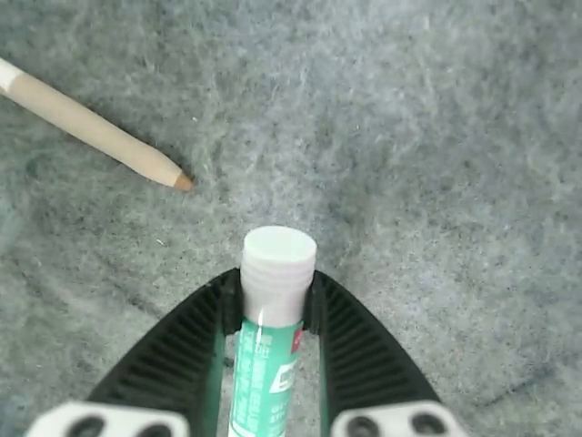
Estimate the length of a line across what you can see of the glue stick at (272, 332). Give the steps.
Physical span ~ 1.9 cm
Opposite edges: (241, 330), (300, 335)
Apparent span = sqrt((300 - 241)**2 + (335 - 330)**2) = 59 px
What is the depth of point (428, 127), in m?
0.161
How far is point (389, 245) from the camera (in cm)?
17.3
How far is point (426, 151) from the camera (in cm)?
16.3
